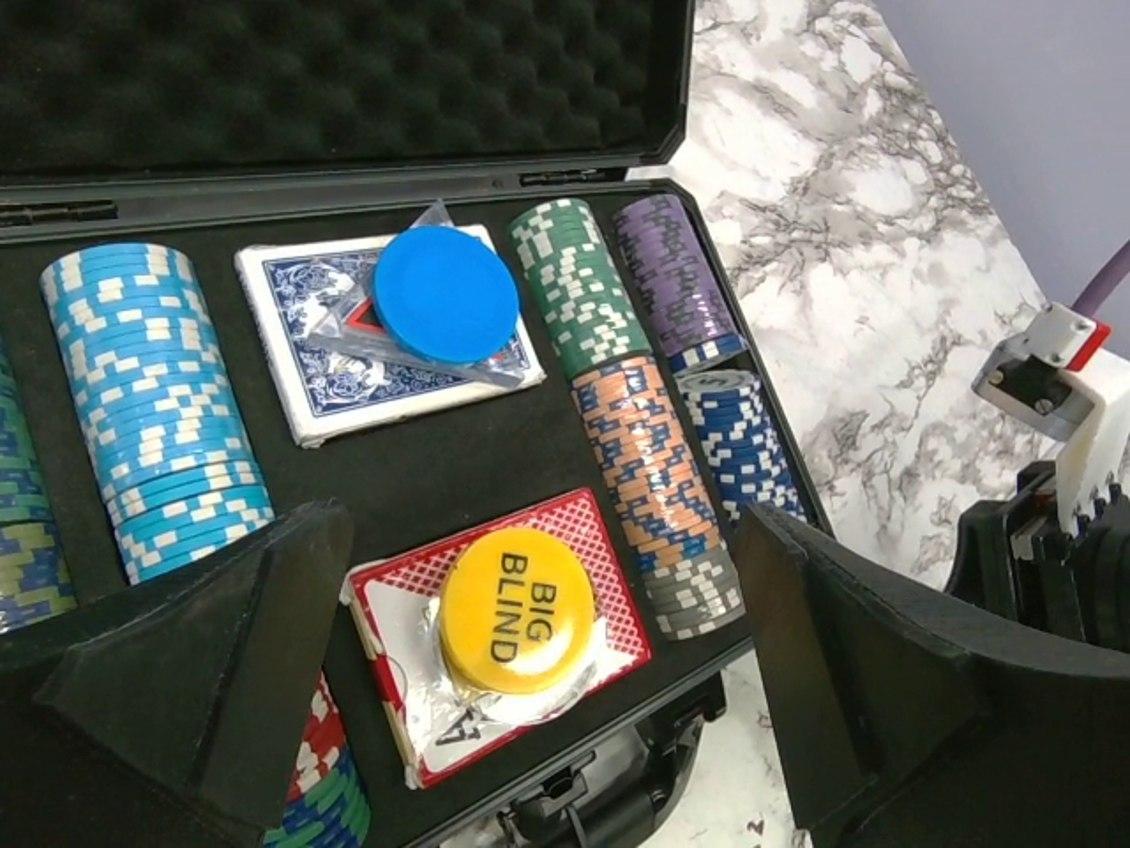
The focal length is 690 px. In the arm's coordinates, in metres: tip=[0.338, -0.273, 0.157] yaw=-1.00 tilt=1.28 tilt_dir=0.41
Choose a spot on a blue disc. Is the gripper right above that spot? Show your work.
Blue disc: at (445, 295)
Spot straight below the gripper: (428, 573)
Gap right in the image ≈ -0.007 m (measured parallel to the ground, though from here the point appears right of the landing spot)
Gap up in the image ≈ 0.088 m
Image right, in the arm's axes = (cos(yaw), sin(yaw)) = (cos(-1.00), sin(-1.00)) = (0.540, -0.841)
Image up, in the arm's axes = (-sin(yaw), cos(yaw)) = (0.841, 0.540)
Move = gap right * image right + gap up * image up = -0.007 * (0.540, -0.841) + 0.088 * (0.841, 0.540) = (0.070, 0.053) m
New position = tip + move = (0.338, -0.273) + (0.070, 0.053) = (0.408, -0.220) m
Length of the move = sqrt(0.070^2 + 0.053^2) = 0.088 m
Lined up (within 0.02 m)? 0.088 >= 0.02, so no
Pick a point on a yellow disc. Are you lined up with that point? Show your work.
Yellow disc: at (516, 596)
Spot straight below the gripper: (428, 573)
Gap right in the image ≈ 0.024 m
Gap up in the image ≈ -0.007 m
Image right, in the arm's axes = (cos(yaw), sin(yaw)) = (cos(-1.00), sin(-1.00)) = (0.540, -0.841)
Image up, in the arm's axes = (-sin(yaw), cos(yaw)) = (0.841, 0.540)
Move = gap right * image right + gap up * image up = 0.024 * (0.540, -0.841) + (-0.007) * (0.841, 0.540) = (0.007, -0.024) m
New position = tip + move = (0.338, -0.273) + (0.007, -0.024) = (0.345, -0.297) m
Length of the move = sqrt(0.007^2 + (-0.024)^2) = 0.025 m
Lined up (within 0.02 m)? 0.025 >= 0.02, so no
